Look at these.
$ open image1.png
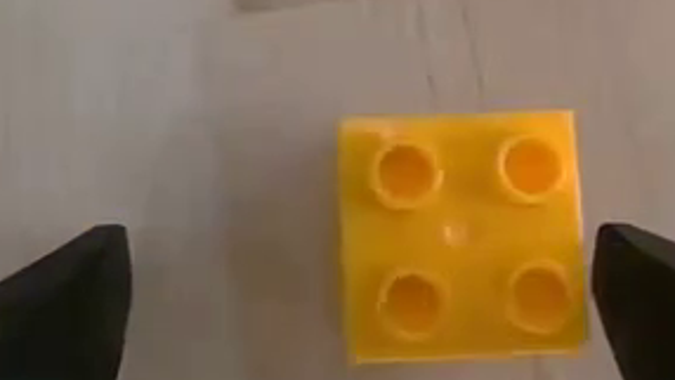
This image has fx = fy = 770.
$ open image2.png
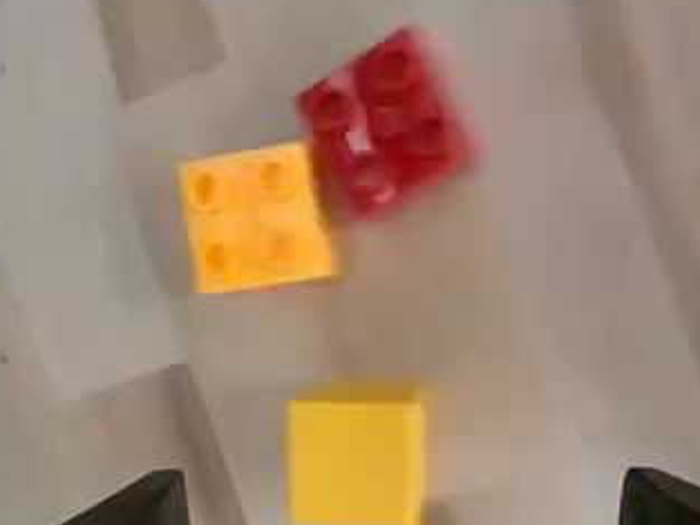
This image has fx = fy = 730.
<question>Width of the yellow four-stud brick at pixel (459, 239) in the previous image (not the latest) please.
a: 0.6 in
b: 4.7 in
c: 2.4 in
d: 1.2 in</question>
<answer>d</answer>
